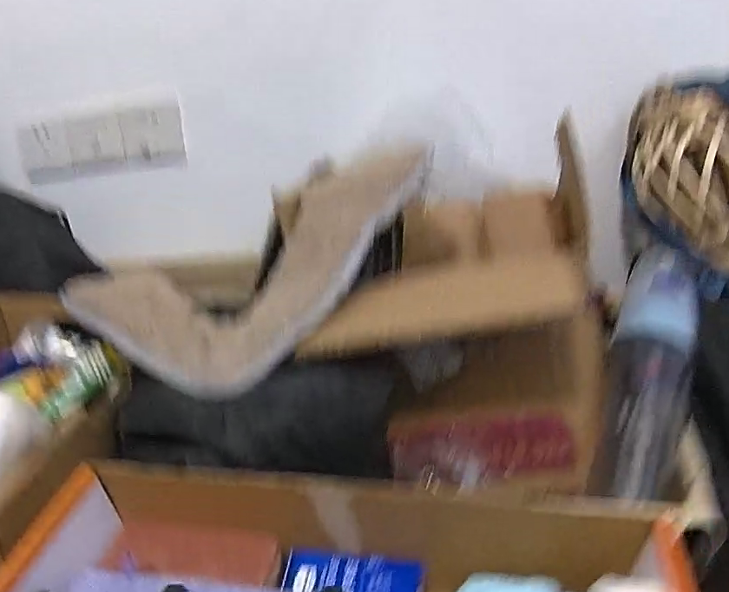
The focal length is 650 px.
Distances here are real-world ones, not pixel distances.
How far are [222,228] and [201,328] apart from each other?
0.422 metres

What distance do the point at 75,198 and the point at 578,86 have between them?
709mm

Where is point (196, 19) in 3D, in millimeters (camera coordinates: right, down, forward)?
(-200, -374, 779)

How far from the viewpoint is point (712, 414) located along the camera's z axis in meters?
0.423

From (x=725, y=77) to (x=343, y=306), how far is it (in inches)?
21.48

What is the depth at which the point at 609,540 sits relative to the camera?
0.304 meters

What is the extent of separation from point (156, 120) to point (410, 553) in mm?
703

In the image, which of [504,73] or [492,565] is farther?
[504,73]

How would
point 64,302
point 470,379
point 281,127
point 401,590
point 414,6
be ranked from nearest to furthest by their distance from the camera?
point 401,590 → point 470,379 → point 64,302 → point 414,6 → point 281,127

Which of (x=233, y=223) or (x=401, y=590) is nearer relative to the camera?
(x=401, y=590)

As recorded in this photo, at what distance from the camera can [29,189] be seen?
2.887 ft

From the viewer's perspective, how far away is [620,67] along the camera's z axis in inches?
29.52

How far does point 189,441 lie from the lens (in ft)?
1.279

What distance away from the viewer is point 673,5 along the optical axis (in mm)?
709

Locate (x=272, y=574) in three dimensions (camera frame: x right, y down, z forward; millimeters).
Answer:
(-47, 146, 316)

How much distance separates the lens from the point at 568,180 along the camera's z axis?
0.543 meters

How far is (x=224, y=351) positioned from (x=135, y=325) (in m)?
0.089

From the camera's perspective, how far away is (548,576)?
0.315 metres

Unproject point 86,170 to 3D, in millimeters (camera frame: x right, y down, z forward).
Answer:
(-389, -197, 866)

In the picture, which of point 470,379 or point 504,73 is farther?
point 504,73

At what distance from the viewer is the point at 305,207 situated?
0.586 meters

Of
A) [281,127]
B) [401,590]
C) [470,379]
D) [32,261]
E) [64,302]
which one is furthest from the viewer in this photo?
[281,127]

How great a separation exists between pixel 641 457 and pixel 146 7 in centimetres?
77.5
